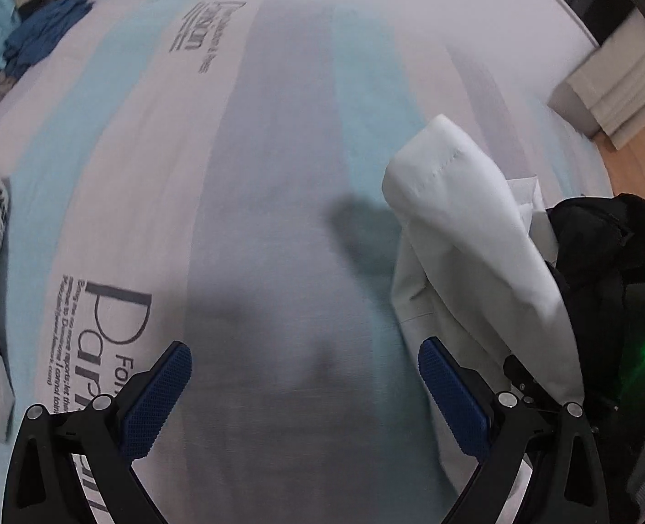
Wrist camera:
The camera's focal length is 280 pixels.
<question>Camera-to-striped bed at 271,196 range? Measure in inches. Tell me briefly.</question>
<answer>The striped bed at 271,196 sits about 10.8 inches away.</answer>
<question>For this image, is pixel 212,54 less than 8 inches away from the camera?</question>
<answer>No</answer>
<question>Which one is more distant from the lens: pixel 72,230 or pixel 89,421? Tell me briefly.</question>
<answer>It would be pixel 72,230.</answer>
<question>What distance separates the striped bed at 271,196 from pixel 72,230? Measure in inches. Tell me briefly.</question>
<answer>approx 8.7 inches</answer>
